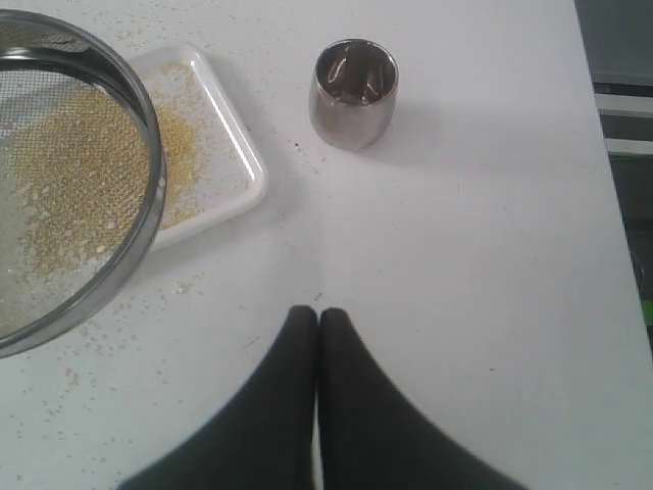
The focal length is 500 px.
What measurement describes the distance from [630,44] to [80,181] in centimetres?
147.1

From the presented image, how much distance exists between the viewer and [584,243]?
42.7 centimetres

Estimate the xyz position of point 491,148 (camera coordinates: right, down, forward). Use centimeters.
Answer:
(15.4, -7.1, 46.8)

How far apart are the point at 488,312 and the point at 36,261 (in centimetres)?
36.1

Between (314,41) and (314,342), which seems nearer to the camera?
(314,342)

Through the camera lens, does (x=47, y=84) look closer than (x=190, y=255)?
No

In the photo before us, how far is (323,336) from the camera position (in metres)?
0.10

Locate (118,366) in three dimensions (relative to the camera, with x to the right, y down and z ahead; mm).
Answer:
(-153, 105, 375)

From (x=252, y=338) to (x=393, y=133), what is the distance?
228 millimetres

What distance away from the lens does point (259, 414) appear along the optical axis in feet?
0.24

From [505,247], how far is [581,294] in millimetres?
67

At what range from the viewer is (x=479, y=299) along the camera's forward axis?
1.323 ft

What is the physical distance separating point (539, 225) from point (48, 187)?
0.42 meters

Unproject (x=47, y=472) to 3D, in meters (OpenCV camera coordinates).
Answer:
(-0.189, 0.168, 0.345)

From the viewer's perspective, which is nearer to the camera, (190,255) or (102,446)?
(102,446)

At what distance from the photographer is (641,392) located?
14.74 inches

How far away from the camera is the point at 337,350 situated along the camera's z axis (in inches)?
3.73

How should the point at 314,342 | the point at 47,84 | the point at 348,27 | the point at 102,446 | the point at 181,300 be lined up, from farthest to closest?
the point at 348,27, the point at 47,84, the point at 181,300, the point at 102,446, the point at 314,342

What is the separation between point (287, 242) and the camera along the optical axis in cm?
42.1

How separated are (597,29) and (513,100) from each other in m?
1.07

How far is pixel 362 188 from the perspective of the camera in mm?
446

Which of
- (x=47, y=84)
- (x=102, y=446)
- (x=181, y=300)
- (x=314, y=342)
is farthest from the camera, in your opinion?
(x=47, y=84)

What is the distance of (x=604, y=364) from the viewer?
383 mm
